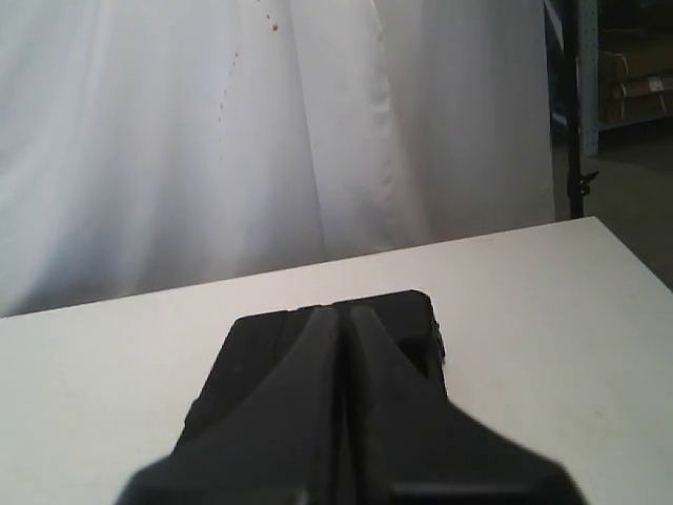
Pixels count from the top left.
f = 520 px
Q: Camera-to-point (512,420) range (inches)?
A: Approximately 17.0 in.
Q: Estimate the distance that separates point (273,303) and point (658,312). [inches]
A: About 17.0 in.
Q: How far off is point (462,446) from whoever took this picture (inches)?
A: Point (462,446) sits about 2.5 in away.
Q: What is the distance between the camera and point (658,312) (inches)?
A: I'd say 20.2 in.
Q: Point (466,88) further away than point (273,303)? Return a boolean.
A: true
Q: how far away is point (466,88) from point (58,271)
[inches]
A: Approximately 29.9 in.
